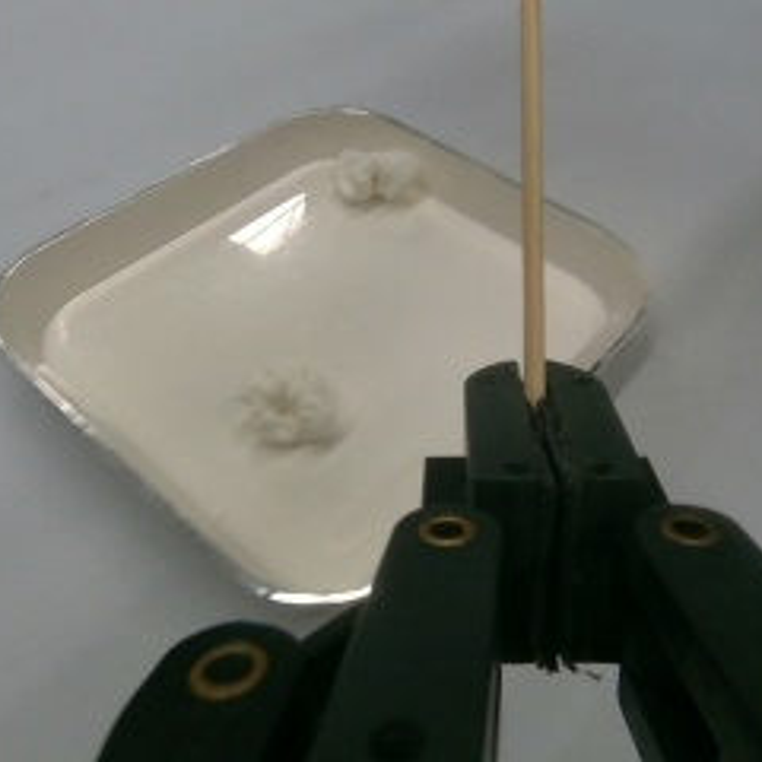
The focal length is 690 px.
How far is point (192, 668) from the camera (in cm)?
5.8
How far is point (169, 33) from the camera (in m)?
0.323
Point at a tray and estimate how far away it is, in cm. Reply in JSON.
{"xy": [239, 277], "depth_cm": 22.2}
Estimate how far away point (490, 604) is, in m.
0.062
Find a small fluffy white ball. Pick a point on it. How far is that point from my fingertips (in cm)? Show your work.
Where the fingertips would meet: pixel (516, 427), depth ≈ 11.4 cm
Small fluffy white ball: pixel (287, 398), depth ≈ 17.8 cm
Forward = object depth - fingertip depth = 17.8 - 11.4 = 6.4 cm
Right of the fingertips ≈ -5.4 cm
Down from the fingertips ≈ -0.3 cm
Straight-line distance = √(forward² + right² + down²) = √(6.4² + (-5.4)² + (-0.3)²) = 8.4 cm
